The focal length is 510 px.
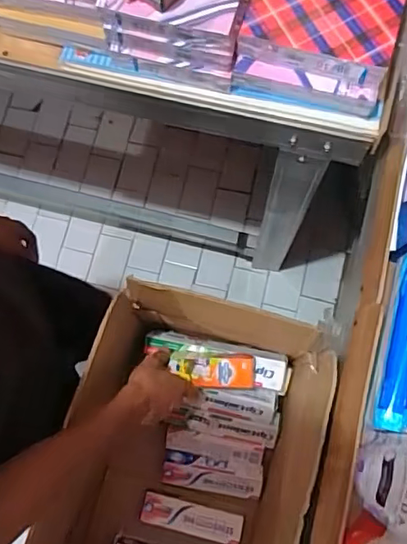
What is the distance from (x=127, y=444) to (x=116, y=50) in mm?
653

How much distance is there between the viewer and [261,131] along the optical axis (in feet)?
2.27

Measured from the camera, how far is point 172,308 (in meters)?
0.70

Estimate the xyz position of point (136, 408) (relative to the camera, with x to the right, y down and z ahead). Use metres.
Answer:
(-0.081, 0.164, 0.621)

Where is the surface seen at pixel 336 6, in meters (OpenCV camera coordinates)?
(0.155, -0.312, 0.599)

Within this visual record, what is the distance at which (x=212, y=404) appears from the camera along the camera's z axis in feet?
2.68

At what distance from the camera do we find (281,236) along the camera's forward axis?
1.10 meters

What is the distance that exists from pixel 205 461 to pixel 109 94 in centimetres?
57.9

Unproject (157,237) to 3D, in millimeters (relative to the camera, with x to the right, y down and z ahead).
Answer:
(-129, -98, 1437)

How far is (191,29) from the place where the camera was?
0.58m

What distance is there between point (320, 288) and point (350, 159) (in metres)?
0.68

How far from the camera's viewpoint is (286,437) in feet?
2.58

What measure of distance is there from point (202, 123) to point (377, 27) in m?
0.25

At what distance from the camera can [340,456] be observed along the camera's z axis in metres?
0.56

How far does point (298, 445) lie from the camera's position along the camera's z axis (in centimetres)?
77.1

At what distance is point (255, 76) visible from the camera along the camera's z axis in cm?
63.3
